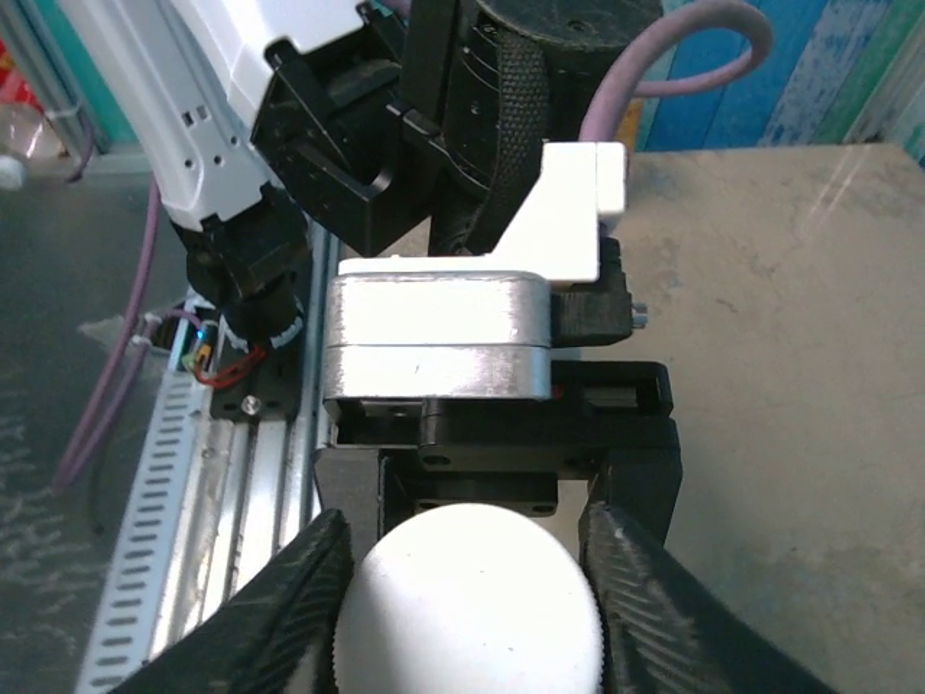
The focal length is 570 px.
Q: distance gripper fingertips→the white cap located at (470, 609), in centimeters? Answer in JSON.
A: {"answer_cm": 1.6}
